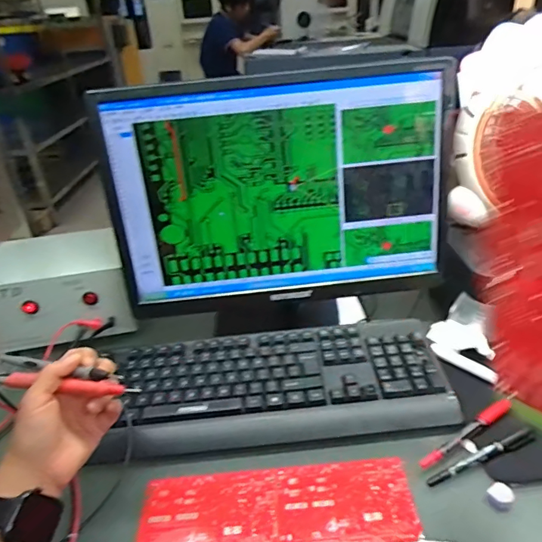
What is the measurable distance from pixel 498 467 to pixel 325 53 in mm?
2197

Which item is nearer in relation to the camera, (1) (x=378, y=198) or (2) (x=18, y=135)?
(1) (x=378, y=198)

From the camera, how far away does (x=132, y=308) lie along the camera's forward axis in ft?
2.06

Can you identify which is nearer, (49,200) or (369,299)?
(369,299)

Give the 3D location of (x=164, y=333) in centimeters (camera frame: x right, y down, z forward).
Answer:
(-16.2, 9.6, 71.1)

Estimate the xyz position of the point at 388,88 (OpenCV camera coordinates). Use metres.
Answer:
(0.139, -0.216, 0.538)

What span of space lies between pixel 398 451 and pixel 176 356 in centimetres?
29.0

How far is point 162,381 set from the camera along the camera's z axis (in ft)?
1.80

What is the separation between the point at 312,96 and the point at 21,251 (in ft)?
1.54

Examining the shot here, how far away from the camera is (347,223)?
591 mm

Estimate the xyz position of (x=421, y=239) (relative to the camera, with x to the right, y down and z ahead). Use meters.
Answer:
(0.198, -0.042, 0.602)

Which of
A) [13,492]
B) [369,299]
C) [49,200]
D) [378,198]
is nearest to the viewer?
[13,492]

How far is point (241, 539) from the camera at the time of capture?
418 mm

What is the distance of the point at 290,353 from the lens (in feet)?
1.87

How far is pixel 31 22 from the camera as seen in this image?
70.23 inches

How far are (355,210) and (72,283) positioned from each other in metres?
0.38

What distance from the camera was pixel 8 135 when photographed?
1.75 metres

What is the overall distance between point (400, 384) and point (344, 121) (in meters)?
0.31

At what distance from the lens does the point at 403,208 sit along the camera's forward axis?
0.59 m

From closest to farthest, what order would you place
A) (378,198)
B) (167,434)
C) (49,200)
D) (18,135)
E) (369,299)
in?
(167,434)
(378,198)
(369,299)
(18,135)
(49,200)

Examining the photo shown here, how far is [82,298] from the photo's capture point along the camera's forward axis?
62.2 cm

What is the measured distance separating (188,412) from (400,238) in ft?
1.12

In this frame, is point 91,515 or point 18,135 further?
point 18,135
